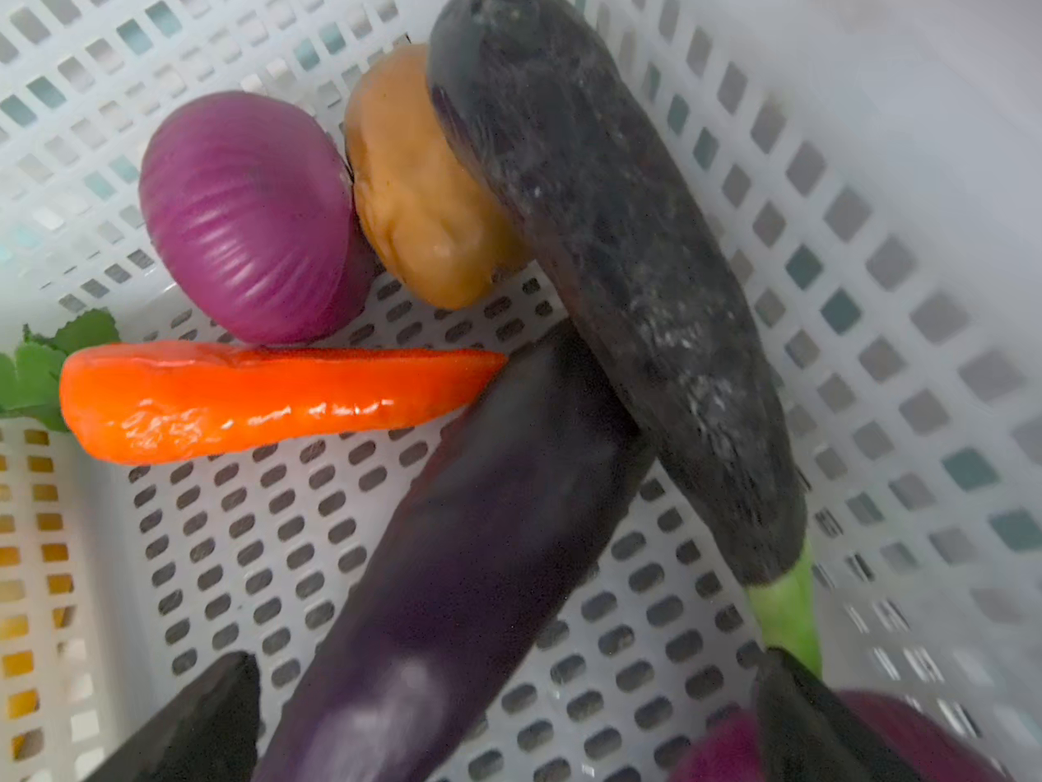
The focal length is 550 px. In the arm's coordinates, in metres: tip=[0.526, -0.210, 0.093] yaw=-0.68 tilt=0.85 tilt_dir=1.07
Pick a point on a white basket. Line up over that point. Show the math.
White basket: at (1011, 313)
Going straight down, the gripper lands at: (548, 653)
Gap right in the image ~ 0.078 m
Gap up in the image ~ 0.047 m
Image right, in the arm's axes = (cos(yaw), sin(yaw)) = (cos(-0.68), sin(-0.68)) = (0.778, -0.629)
Image up, in the arm's axes = (-sin(yaw), cos(yaw)) = (0.629, 0.778)
Move = gap right * image right + gap up * image up = 0.078 * (0.778, -0.629) + 0.047 * (0.629, 0.778) = (0.090, -0.012) m
Goal = tip + move = (0.526, -0.210) + (0.090, -0.012) = (0.616, -0.222) m
Length of the move = sqrt(0.090**2 + (-0.012)**2) = 0.091 m
Lined up before moving (within 0.02 m)? 0.091 >= 0.02, so no
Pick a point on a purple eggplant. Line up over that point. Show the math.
Purple eggplant: at (455, 570)
Going straight down, the gripper lands at: (548, 653)
Gap right in the image ~ -0.016 m
Gap up in the image ~ 0.019 m
Image right, in the arm's axes = (cos(yaw), sin(yaw)) = (cos(-0.68), sin(-0.68)) = (0.778, -0.629)
Image up, in the arm's axes = (-sin(yaw), cos(yaw)) = (0.629, 0.778)
Move = gap right * image right + gap up * image up = -0.016 * (0.778, -0.629) + 0.019 * (0.629, 0.778) = (0.000, 0.025) m
Goal = tip + move = (0.526, -0.210) + (0.000, 0.025) = (0.526, -0.185) m
Length of the move = sqrt(0.000**2 + 0.025**2) = 0.025 m
Lined up before moving (within 0.02 m)? 0.025 >= 0.02, so no
